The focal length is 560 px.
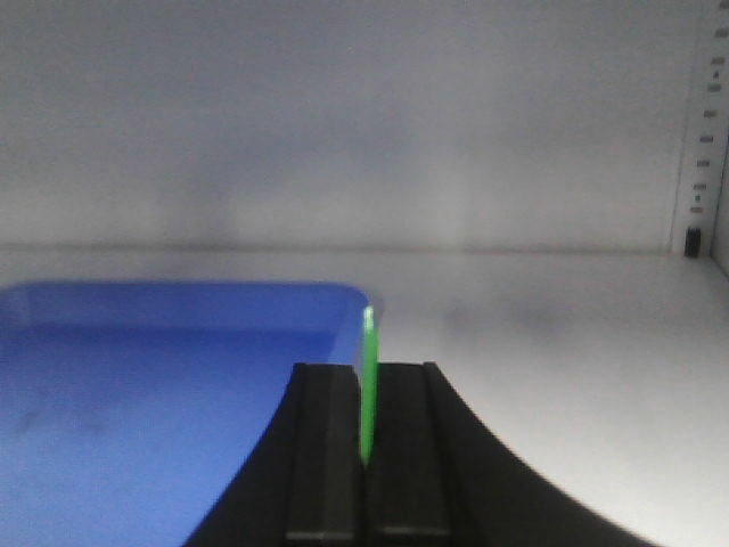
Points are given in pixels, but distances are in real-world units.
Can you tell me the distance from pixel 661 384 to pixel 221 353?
29.4 cm

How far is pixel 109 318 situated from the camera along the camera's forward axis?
0.47 m

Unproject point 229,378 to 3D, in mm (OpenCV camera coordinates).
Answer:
(-91, 84, 385)

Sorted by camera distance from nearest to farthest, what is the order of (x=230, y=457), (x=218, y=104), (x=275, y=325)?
(x=230, y=457) < (x=275, y=325) < (x=218, y=104)

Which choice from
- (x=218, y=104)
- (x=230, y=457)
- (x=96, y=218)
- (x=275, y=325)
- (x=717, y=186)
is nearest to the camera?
(x=230, y=457)

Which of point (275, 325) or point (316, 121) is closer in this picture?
point (275, 325)

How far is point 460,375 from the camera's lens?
37.5cm

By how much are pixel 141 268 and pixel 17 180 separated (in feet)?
0.65

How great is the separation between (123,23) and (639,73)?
0.46 metres

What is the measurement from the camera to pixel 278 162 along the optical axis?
0.56 meters

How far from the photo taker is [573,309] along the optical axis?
0.44 m

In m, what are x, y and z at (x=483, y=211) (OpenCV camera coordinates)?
(0.115, -0.042, 0.537)

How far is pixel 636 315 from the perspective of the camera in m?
0.42

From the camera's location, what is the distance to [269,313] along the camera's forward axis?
438 mm

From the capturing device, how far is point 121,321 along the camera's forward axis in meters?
0.47

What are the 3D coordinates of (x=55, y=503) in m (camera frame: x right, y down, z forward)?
(-0.162, 0.131, 0.299)

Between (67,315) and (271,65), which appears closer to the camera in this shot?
(67,315)

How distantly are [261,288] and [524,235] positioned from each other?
0.26m

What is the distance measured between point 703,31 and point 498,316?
27.2 centimetres

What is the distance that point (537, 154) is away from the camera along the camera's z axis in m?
0.50

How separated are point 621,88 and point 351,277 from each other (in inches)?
10.99

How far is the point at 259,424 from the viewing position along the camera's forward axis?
34.0cm

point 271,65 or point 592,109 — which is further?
point 271,65
